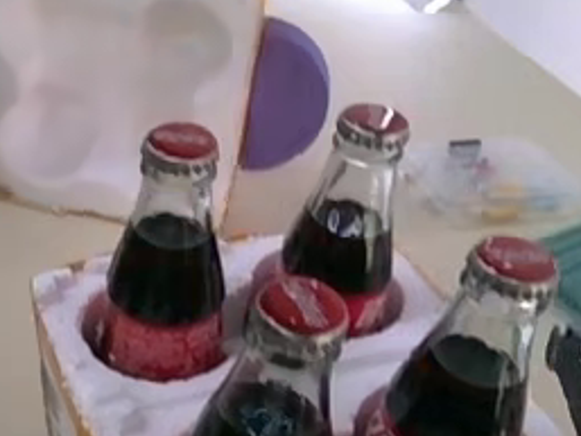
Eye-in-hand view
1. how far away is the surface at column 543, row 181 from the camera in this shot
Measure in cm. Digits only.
71.8
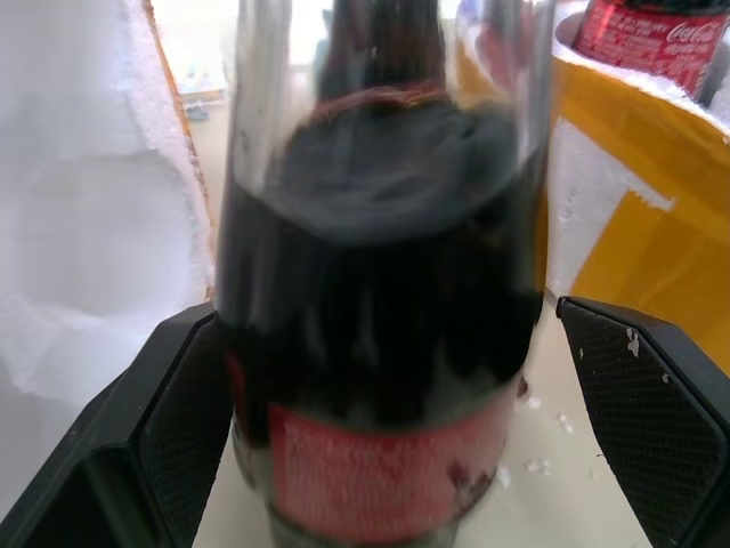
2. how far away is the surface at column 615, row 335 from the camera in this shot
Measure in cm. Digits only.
7.8
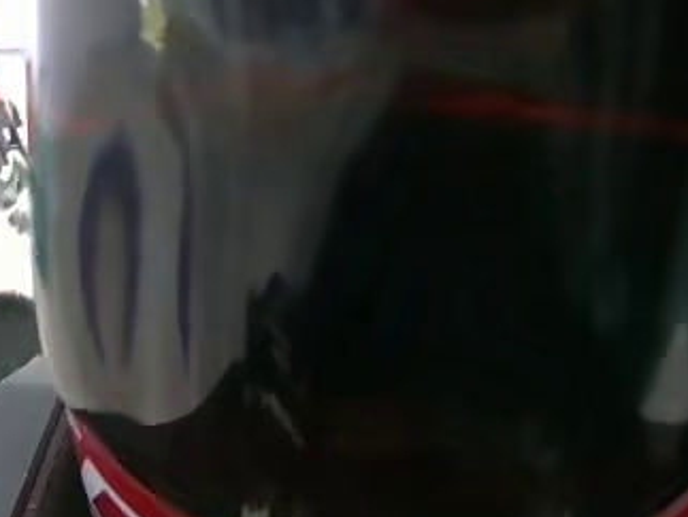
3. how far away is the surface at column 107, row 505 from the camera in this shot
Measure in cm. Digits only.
6.2
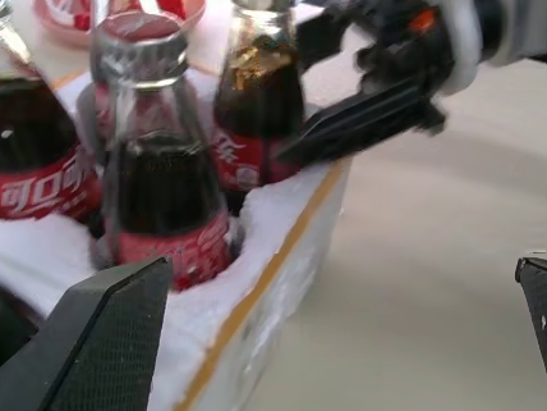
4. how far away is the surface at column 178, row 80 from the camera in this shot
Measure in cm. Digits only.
17.6
